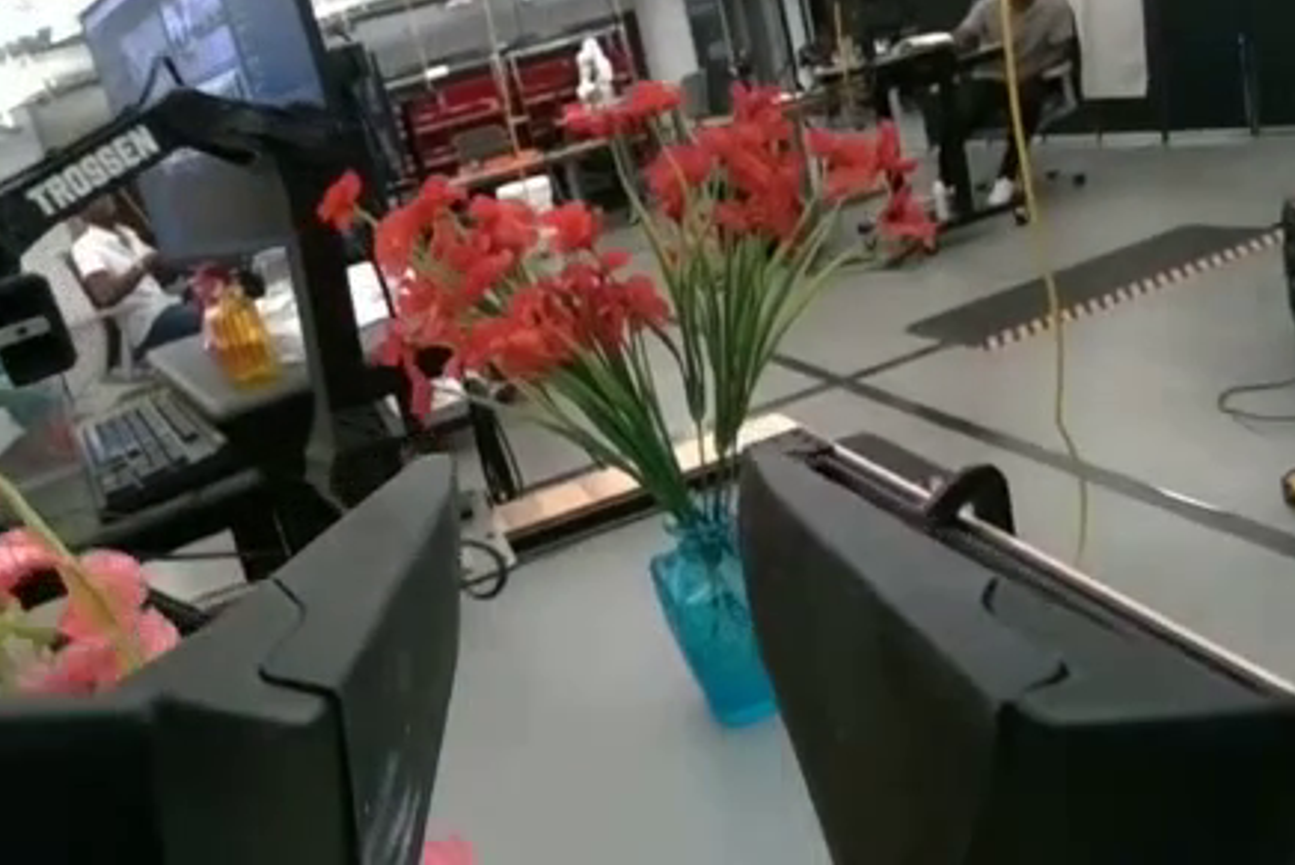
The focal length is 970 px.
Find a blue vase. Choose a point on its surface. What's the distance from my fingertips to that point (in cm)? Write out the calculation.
Where the fingertips would meet: at (603, 500), depth ≈ 10.9 cm
Blue vase: at (696, 569), depth ≈ 57.1 cm
Ahead = object depth - fingertip depth = 57.1 - 10.9 = 46.2 cm
Right of the fingertips ≈ 10.0 cm
Down from the fingertips ≈ 11.9 cm
Distance = sqrt(ahead^2 + right^2 + down^2) = sqrt(46.2^2 + 10.0^2 + 11.9^2) = 48.7 cm
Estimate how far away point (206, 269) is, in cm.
145.3
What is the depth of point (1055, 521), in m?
2.640
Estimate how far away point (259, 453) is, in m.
1.125
